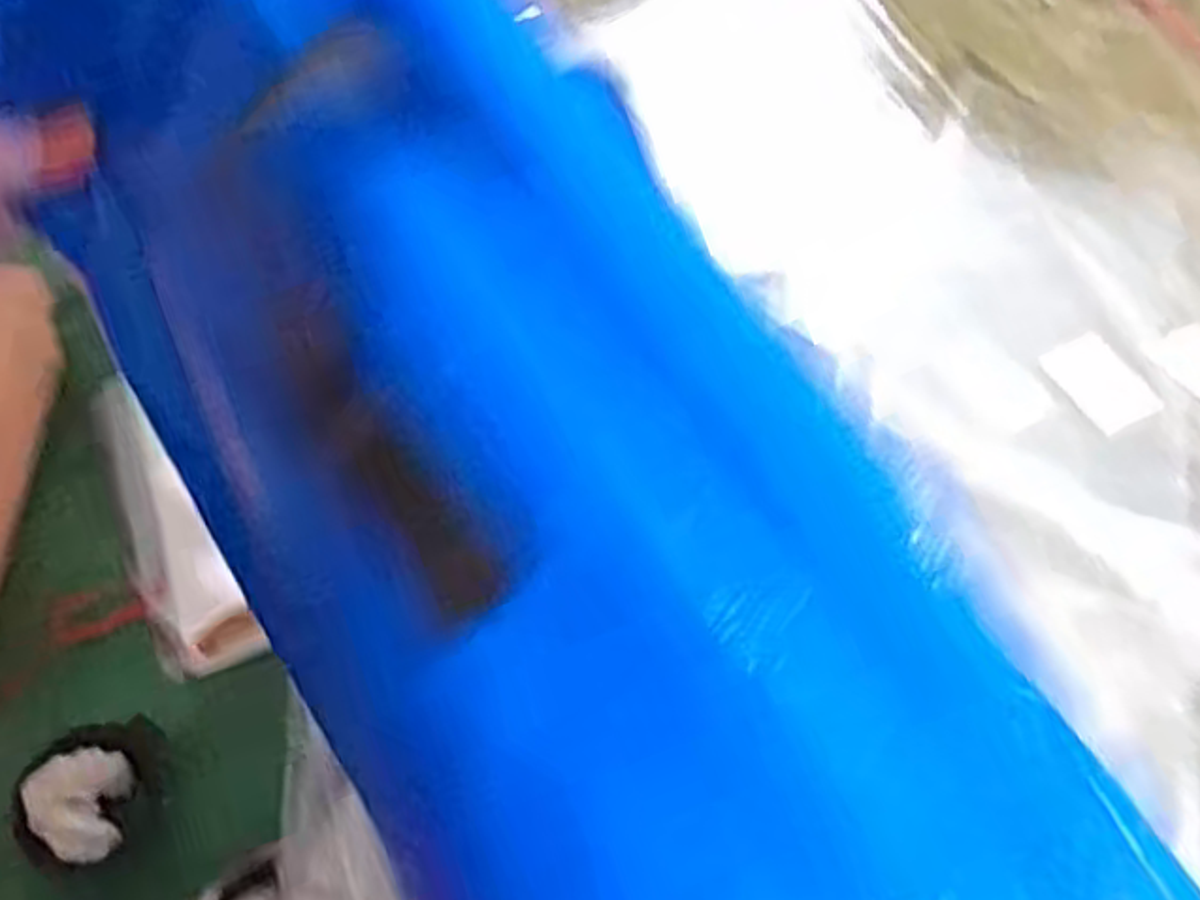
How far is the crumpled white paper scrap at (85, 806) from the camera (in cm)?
87.6
